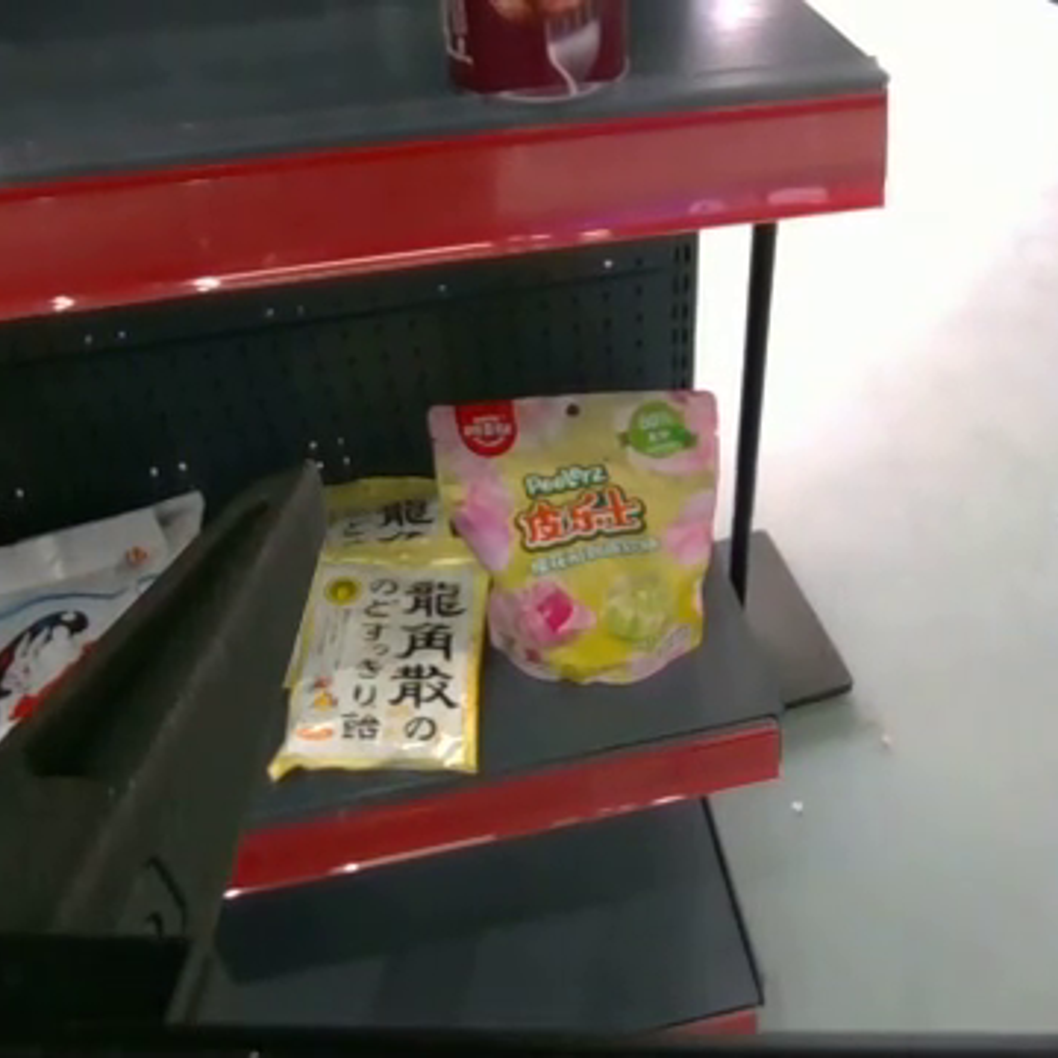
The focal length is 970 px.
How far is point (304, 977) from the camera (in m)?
0.944
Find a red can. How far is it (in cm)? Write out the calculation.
Position in the image: (539, 48)
Opposite edges: (448, 49), (627, 49)
Size in the image = 627 - 448 = 179 px
Real size ≈ 6.2 cm
Depth = focal length * real size / size in the image = 970 * 6.2 / 179 = 33.6 cm
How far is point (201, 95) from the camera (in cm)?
34.8
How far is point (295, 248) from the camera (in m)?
0.324
